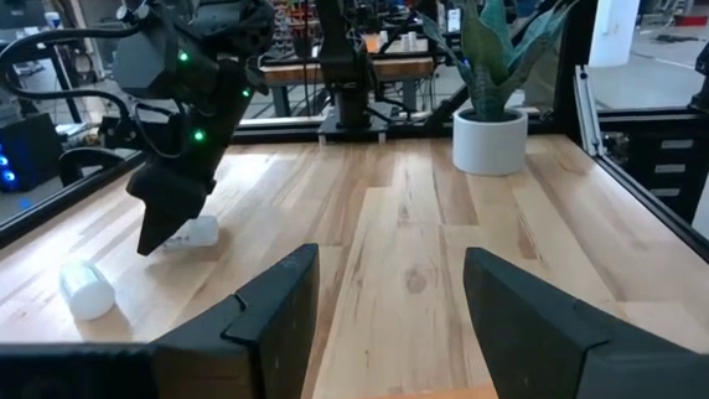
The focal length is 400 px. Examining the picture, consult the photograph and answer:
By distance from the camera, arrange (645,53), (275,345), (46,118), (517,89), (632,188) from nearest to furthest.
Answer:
(275,345) < (632,188) < (517,89) < (46,118) < (645,53)

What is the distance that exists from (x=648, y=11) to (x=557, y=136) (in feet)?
16.247

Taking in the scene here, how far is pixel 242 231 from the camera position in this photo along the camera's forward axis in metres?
0.476

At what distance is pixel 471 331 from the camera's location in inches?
11.83

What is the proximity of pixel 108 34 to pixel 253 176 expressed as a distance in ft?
1.049

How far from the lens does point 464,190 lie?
52.9 centimetres

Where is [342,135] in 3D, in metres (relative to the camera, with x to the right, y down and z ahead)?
(-0.022, -0.119, 0.749)

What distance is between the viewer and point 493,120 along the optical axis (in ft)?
1.850

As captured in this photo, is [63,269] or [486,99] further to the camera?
[486,99]

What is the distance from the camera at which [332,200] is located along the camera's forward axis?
1.754 feet

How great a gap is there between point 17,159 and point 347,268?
13.936ft

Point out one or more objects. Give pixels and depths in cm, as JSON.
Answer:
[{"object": "bottle", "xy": [192, 233], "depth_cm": 43.6}]

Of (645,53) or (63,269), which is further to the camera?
(645,53)

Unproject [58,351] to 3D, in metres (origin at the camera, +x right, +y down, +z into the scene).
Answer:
(-0.027, 0.014, 0.037)

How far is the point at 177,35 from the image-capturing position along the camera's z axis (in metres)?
0.345

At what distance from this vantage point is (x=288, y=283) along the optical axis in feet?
0.274

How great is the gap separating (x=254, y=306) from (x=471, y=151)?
0.532 meters

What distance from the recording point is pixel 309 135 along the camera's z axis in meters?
0.782
